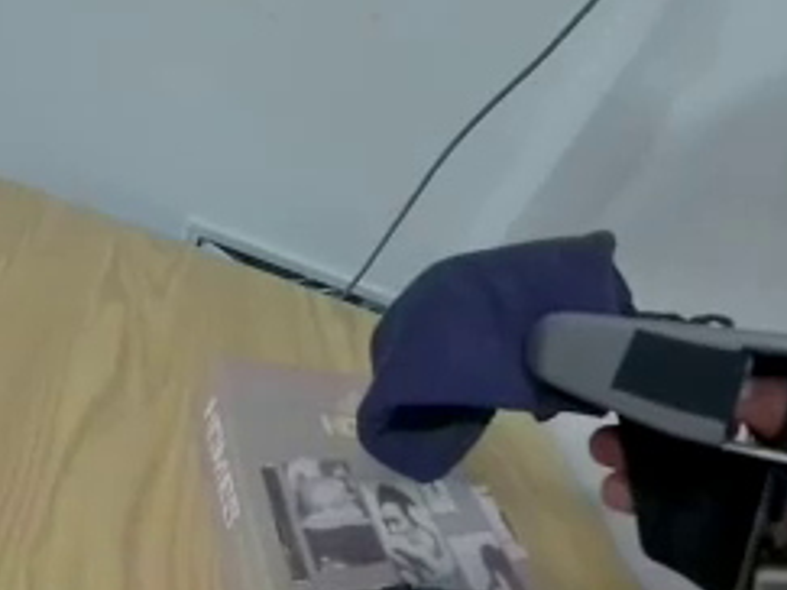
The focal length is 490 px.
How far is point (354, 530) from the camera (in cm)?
22.5
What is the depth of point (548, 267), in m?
0.181
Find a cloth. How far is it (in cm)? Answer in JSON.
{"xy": [474, 361], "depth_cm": 17.6}
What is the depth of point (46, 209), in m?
0.322
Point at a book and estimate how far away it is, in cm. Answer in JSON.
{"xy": [341, 491], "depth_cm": 24.0}
